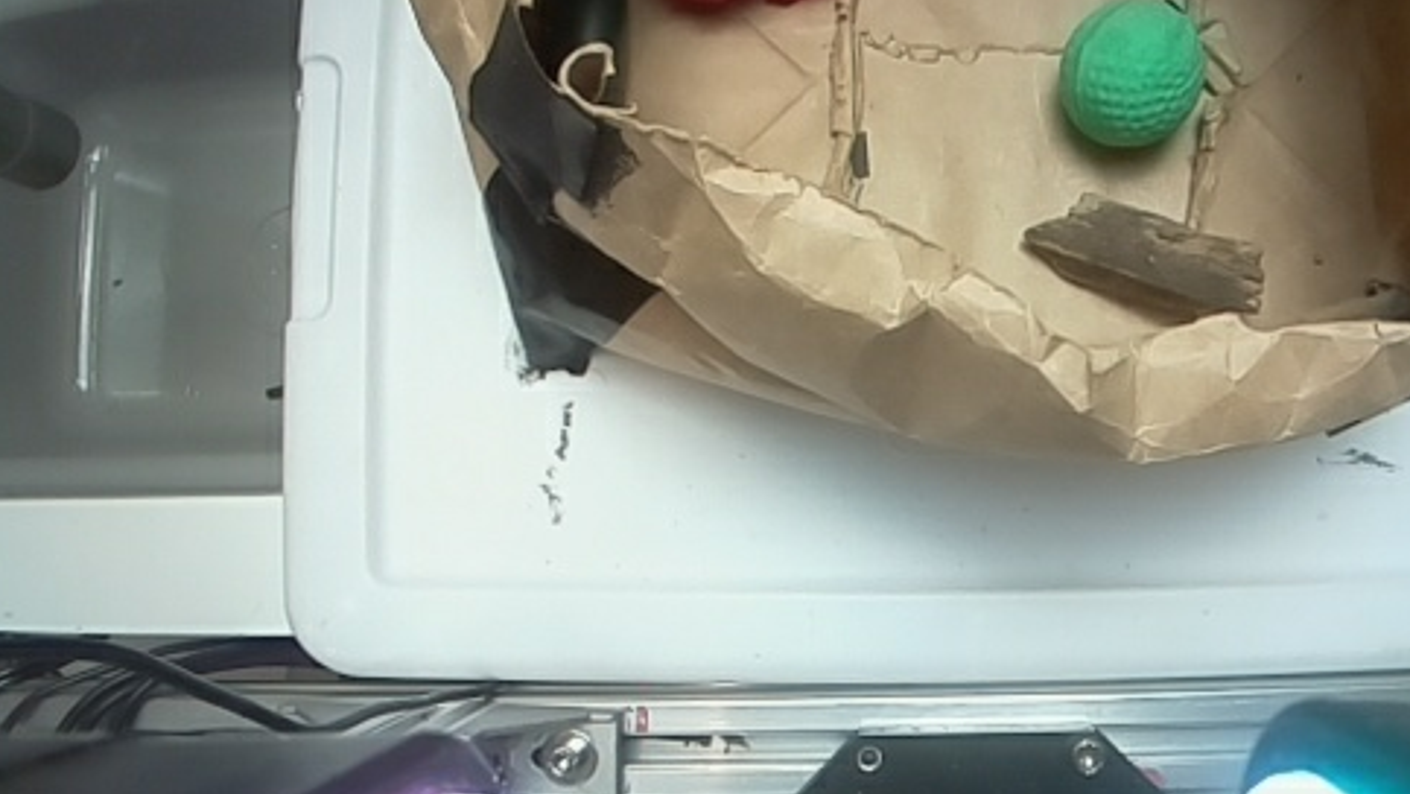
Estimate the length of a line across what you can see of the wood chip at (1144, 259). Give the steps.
True size ≈ 2.5 cm
Opposite edges: (1132, 301), (1158, 218)
Size in pixels = √((1158 - 1132)² + (301 - 218)²) = 87 px
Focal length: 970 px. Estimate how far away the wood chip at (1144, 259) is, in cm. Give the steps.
Depth = focal length · true size / size in pixels = 970 · 2.5 / 87 = 27.9 cm
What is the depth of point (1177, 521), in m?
0.282
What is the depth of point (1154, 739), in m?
0.278
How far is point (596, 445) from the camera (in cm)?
28.7
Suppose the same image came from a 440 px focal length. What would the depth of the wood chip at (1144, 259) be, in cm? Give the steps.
Depth = focal length · true size / size in pixels = 440 · 2.5 / 87 = 12.6 cm
